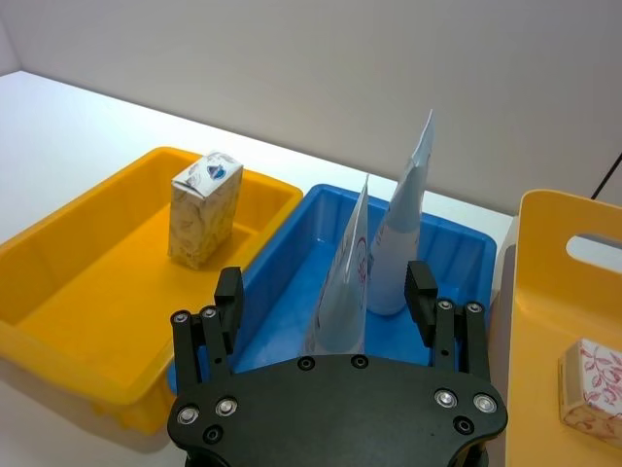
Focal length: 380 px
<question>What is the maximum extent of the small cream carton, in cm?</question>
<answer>I'd guess 11.2 centimeters.</answer>
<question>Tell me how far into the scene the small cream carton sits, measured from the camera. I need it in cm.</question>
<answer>The depth is 30.7 centimeters.</answer>
